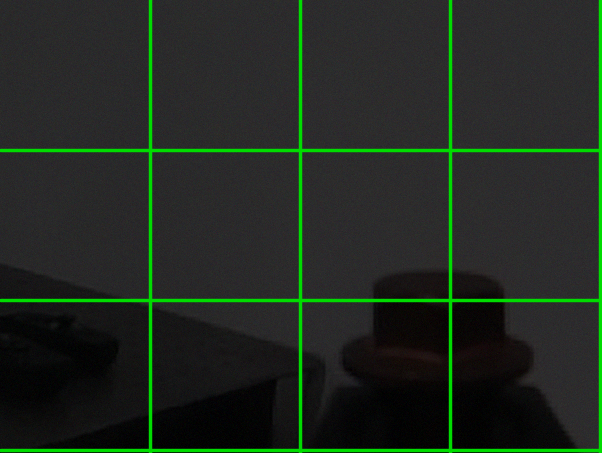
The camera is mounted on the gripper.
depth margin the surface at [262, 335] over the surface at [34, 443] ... 28 cm
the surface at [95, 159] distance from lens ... 104 cm
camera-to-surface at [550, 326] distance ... 79 cm
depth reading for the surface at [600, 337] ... 77 cm
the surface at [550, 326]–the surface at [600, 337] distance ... 4 cm
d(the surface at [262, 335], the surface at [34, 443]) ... 31 cm
